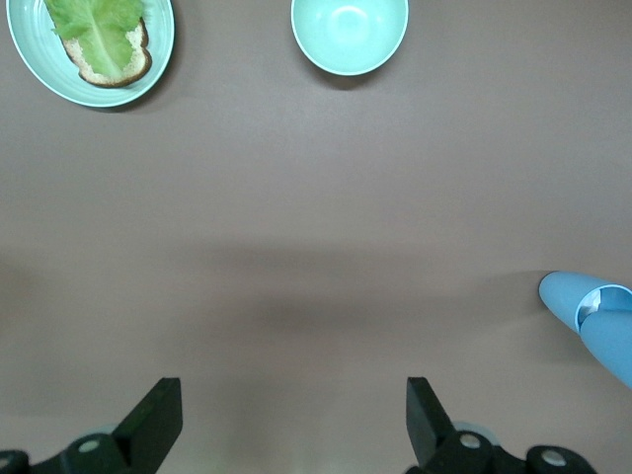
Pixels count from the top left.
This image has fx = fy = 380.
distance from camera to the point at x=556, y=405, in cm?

60.2 cm

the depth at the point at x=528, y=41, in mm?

496 mm

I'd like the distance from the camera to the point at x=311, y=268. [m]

0.555 m

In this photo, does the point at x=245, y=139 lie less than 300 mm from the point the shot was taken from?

nope

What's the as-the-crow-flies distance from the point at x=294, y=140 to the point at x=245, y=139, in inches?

2.6 in

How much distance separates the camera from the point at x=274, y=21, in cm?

49.0 cm

